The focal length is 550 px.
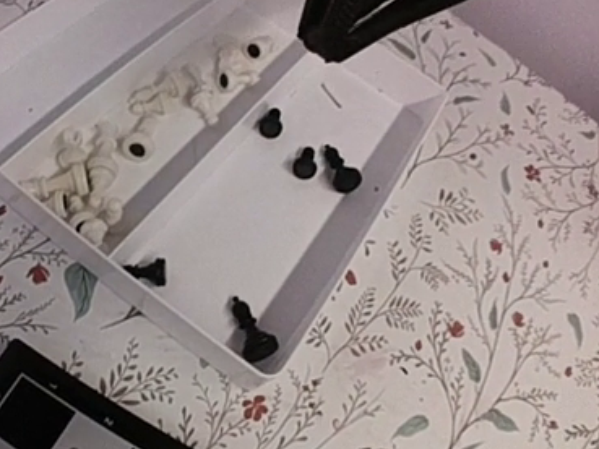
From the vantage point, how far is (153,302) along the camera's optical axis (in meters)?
0.27

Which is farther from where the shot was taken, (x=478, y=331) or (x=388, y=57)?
(x=388, y=57)

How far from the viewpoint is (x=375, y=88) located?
0.43 m

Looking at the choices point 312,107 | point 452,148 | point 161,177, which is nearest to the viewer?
point 161,177

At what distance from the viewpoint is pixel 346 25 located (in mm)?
245

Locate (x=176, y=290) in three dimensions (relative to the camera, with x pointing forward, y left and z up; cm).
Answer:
(29.7, 6.7, -3.7)

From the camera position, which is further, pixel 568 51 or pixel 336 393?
pixel 568 51

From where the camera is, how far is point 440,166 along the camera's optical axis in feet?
1.36

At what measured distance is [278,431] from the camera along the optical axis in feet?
0.92

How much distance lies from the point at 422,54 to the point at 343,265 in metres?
0.26

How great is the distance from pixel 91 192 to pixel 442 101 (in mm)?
268

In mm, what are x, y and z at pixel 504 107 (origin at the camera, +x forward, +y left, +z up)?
(481, -190, 104)

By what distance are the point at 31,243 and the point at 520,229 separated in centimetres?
34.5

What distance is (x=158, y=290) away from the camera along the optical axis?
29.3 cm

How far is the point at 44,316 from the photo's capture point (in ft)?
0.88

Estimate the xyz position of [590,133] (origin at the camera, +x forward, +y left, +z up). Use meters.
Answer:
(0.514, -0.301, 0.088)

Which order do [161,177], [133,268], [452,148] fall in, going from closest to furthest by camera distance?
[133,268] < [161,177] < [452,148]

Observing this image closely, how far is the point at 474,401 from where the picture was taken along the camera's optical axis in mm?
326

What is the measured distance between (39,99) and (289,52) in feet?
0.63

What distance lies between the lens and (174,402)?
0.884ft

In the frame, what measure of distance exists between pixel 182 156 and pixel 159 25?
12.6cm

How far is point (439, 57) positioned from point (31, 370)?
0.42m
